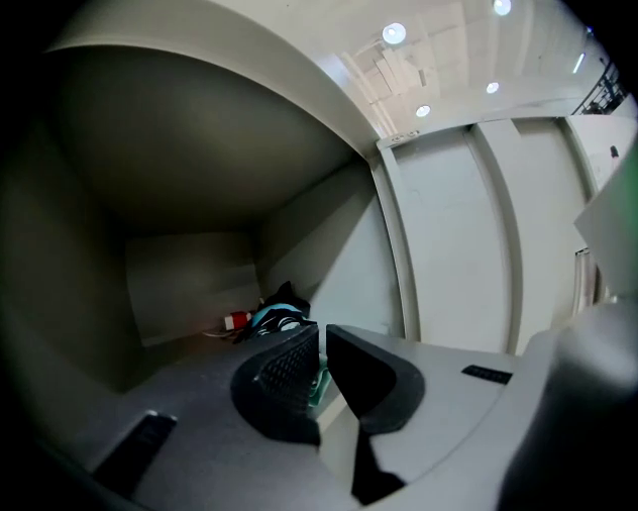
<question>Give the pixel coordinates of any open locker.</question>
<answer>(189,281)</answer>
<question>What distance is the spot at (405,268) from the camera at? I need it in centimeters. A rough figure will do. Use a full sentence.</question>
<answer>Measured from the camera, the spot at (405,268) is 13 centimeters away.</answer>
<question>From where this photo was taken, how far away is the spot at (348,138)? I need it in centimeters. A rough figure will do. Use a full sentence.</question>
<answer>The estimated depth of the spot at (348,138) from the camera is 12 centimeters.</answer>
